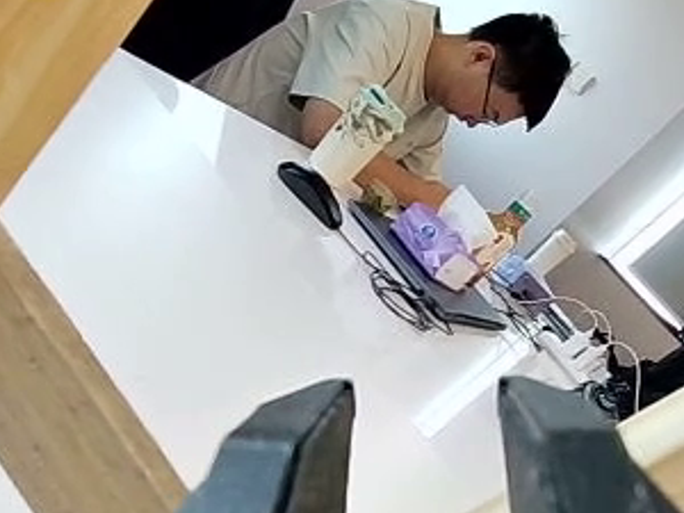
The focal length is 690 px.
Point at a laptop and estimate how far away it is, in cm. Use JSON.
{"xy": [461, 306], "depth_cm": 103.8}
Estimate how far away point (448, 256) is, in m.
1.01
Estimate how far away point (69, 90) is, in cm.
14.7
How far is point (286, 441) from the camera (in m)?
0.08
